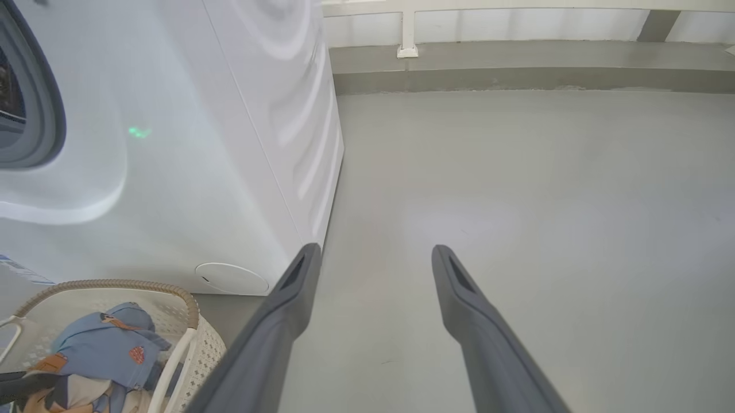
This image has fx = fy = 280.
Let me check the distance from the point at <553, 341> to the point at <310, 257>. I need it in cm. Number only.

44.2

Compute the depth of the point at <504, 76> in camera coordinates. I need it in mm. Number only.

845

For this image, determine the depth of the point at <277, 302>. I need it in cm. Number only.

7.6

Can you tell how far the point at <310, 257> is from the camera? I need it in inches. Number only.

3.7

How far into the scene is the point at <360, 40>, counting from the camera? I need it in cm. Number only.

97.9

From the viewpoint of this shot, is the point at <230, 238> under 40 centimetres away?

Yes

